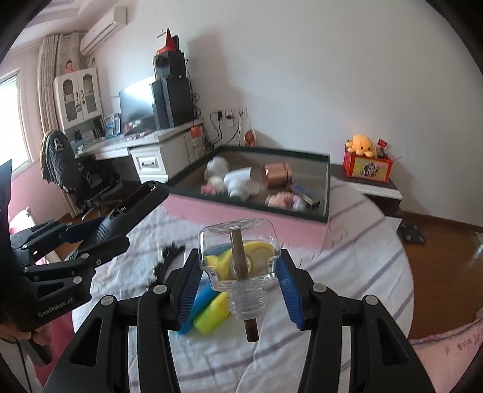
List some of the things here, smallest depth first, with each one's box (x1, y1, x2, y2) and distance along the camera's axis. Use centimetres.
- pink box: [163, 147, 330, 249], 22.3 cm
- copper cylinder: [262, 162, 293, 188], 34.9 cm
- orange plush toy: [346, 135, 374, 158], 91.5 cm
- red box: [343, 148, 393, 183], 93.9 cm
- computer monitor: [120, 76, 155, 129], 128.1 cm

